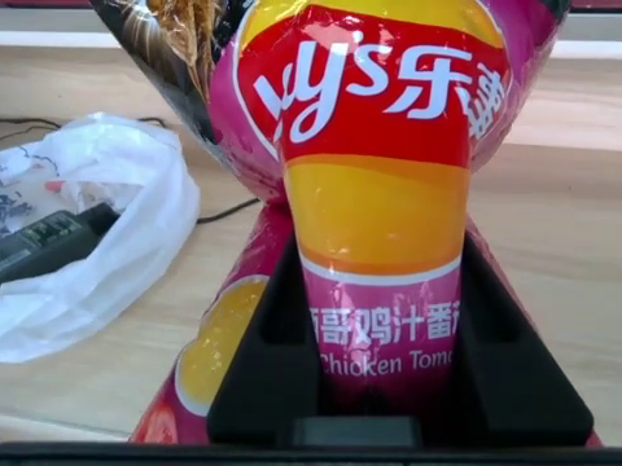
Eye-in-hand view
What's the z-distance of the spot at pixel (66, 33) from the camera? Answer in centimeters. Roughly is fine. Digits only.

58

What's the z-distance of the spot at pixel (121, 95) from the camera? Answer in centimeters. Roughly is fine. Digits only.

72

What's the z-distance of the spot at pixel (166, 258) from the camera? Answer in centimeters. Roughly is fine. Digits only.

44

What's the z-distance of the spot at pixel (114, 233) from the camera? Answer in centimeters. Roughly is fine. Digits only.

40

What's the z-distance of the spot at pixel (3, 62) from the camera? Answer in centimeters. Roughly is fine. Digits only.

74

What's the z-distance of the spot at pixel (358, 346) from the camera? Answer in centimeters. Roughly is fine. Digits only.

7

